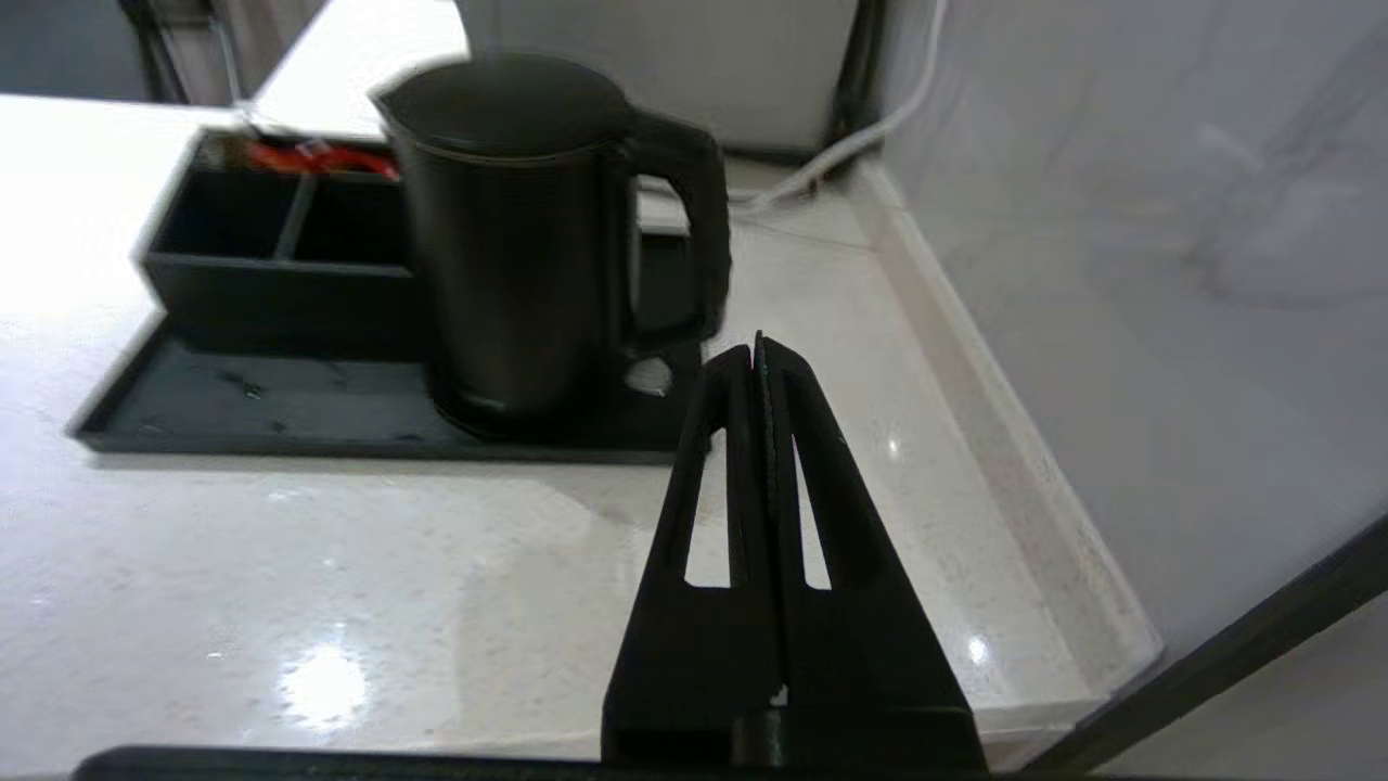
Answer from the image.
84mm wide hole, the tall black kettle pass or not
No
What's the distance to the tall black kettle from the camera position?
The camera is 293mm from the tall black kettle.
